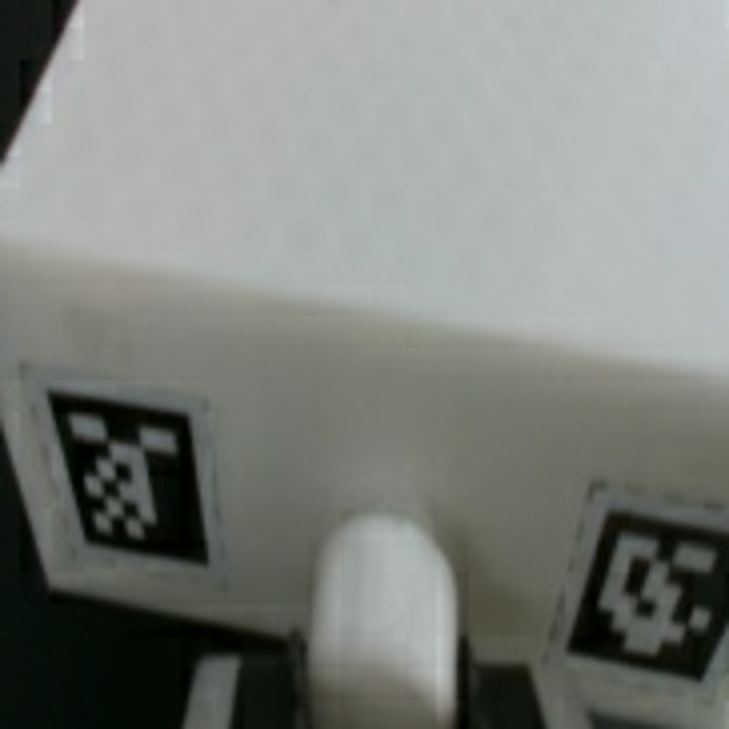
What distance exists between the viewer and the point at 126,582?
111 millimetres

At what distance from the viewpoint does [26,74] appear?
6.76 inches

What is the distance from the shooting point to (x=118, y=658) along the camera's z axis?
126 mm

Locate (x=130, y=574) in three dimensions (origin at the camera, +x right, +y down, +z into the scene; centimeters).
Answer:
(-4.1, 2.1, 11.0)

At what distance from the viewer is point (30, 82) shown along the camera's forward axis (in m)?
0.17

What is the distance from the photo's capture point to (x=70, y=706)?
12.3 cm

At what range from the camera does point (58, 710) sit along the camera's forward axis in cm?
12.2

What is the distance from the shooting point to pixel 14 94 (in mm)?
169

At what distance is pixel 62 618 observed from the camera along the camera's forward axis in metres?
0.13

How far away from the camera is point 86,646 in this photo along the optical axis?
0.415 ft
